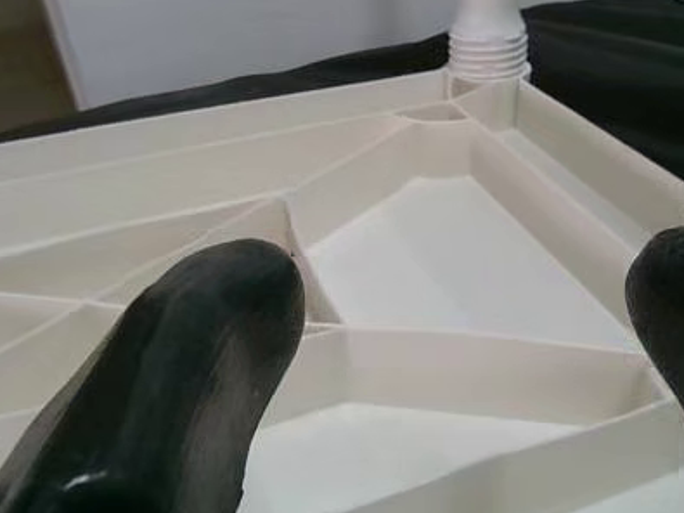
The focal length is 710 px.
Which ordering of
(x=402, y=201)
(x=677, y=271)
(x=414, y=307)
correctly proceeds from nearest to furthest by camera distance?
(x=677, y=271), (x=414, y=307), (x=402, y=201)

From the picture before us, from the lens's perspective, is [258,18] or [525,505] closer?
[525,505]

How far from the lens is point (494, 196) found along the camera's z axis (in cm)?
27.7

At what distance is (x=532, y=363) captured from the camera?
179 mm

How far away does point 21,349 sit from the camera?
0.680ft

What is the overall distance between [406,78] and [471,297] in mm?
157

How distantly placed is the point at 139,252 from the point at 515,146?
0.549ft

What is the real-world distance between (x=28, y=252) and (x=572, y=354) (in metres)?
0.185

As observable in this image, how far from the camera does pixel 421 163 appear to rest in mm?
298

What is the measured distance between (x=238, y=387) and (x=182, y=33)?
490 mm

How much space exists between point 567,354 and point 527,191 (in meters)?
0.096

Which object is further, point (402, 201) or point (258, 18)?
point (258, 18)

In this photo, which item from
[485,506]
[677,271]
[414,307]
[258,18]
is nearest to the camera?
[677,271]

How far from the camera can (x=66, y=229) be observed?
11.21 inches

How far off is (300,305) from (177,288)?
0.024m

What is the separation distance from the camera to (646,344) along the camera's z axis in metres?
0.097

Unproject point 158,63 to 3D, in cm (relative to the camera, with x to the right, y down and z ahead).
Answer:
(-13.4, -14.1, 52.7)

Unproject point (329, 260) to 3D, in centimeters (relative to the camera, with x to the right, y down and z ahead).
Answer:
(-0.4, 0.2, 25.5)

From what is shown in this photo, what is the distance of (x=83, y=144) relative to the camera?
31.7 centimetres

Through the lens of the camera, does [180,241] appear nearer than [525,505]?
No

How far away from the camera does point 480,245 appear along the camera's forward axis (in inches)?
9.97

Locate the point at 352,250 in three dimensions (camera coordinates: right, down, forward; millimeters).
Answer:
(4, -2, 259)

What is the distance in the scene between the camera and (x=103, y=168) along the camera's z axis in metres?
0.289
